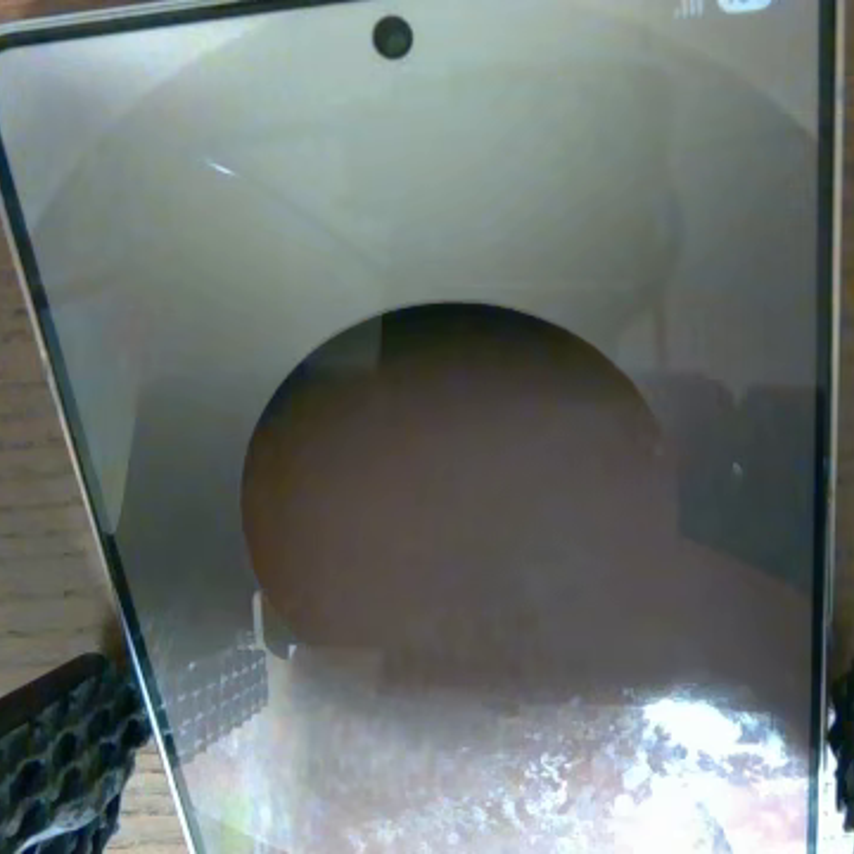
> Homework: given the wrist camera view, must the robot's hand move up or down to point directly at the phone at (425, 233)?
up
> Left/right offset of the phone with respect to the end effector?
left by 0.5 cm
